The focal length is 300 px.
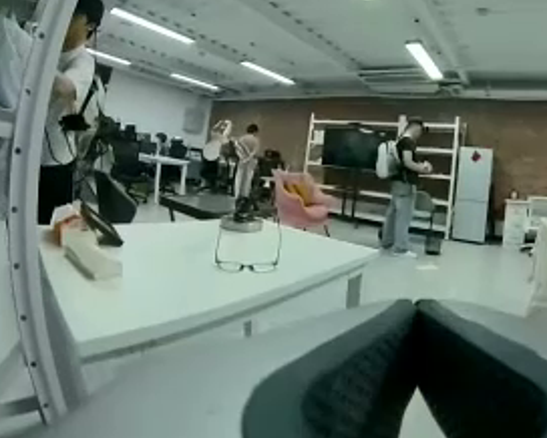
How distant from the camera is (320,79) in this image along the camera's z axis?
17.092 ft

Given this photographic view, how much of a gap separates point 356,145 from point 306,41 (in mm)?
2020

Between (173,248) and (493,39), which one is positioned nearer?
(173,248)

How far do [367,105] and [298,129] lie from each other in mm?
1490

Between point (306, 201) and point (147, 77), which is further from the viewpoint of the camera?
point (147, 77)

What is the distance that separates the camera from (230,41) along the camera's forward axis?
473.4 cm

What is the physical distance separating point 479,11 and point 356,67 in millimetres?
2621

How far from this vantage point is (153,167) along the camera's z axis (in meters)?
5.84

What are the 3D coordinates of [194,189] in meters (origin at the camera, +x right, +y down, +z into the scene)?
(-1.580, -0.543, 6.441)

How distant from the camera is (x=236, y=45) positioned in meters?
4.90

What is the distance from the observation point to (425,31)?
2933mm

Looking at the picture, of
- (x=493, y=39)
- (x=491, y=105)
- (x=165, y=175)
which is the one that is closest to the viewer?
(x=493, y=39)

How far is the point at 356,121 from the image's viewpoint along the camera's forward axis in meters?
5.24

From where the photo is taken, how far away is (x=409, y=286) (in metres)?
2.53

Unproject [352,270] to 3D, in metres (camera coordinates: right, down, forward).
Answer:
(0.221, 0.155, 0.886)

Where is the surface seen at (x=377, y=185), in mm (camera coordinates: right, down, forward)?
(1738, -539, 5039)

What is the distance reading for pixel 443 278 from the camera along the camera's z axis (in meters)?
2.64

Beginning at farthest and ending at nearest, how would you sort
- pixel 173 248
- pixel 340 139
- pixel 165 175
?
pixel 165 175, pixel 340 139, pixel 173 248

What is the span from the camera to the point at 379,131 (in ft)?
16.38

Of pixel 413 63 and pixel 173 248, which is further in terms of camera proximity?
pixel 413 63

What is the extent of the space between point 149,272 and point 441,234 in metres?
4.45

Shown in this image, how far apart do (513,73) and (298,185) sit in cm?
379.9

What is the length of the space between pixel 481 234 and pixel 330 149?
3010 mm
